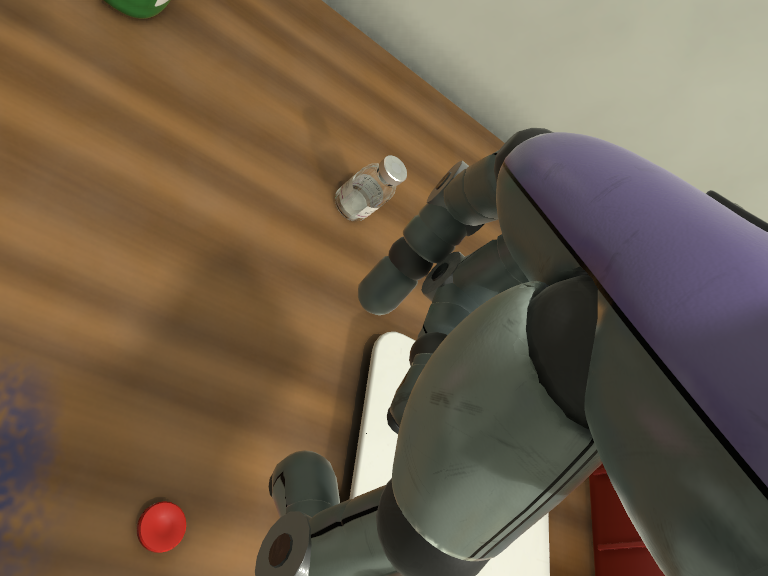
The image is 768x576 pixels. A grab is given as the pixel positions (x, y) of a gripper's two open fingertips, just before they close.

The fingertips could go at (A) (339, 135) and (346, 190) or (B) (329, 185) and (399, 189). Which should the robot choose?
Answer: B

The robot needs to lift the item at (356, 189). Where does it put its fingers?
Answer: [[344, 163], [388, 219]]

